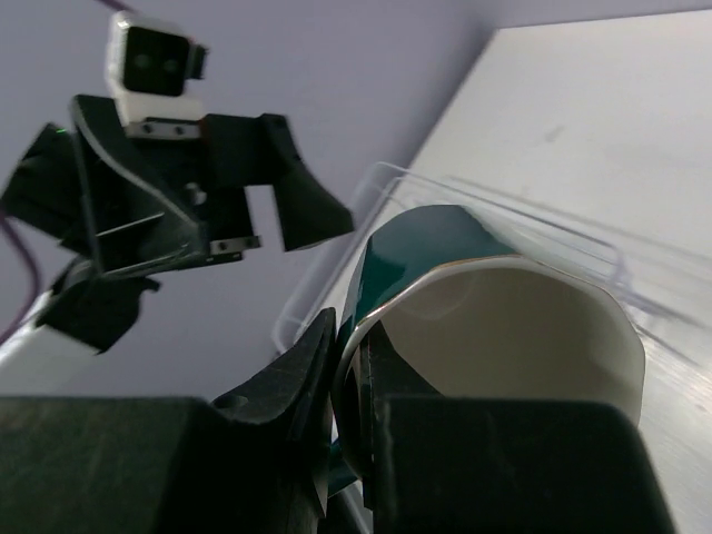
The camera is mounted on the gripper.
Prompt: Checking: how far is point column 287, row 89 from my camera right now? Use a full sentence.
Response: As far as I can tell, point column 287, row 89 is 680 mm from the camera.

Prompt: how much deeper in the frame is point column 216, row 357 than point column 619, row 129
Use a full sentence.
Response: Taking point column 619, row 129 as the reference, point column 216, row 357 is farther away by 298 mm.

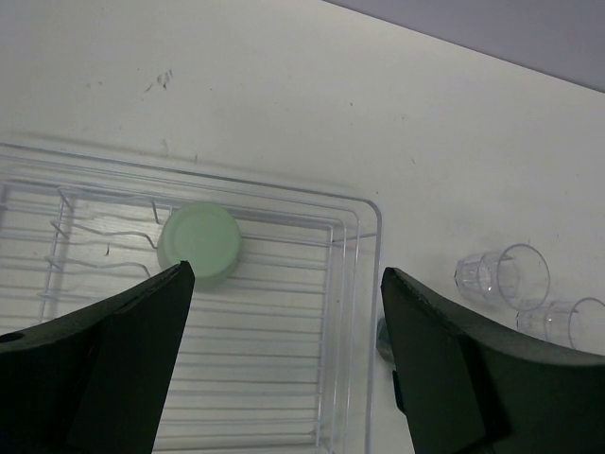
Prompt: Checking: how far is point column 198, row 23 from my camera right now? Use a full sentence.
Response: As far as I can tell, point column 198, row 23 is 467 mm from the camera.

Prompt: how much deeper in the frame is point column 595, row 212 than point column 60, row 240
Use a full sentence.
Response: Taking point column 60, row 240 as the reference, point column 595, row 212 is farther away by 227 mm.

